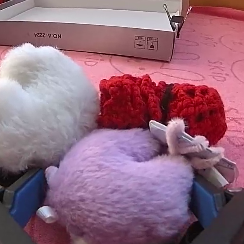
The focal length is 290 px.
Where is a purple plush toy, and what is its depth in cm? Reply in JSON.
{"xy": [122, 191], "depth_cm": 11.9}
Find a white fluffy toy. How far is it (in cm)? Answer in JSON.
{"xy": [37, 122], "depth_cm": 15.5}
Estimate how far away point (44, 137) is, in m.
0.154
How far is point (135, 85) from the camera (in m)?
0.178
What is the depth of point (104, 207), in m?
0.116
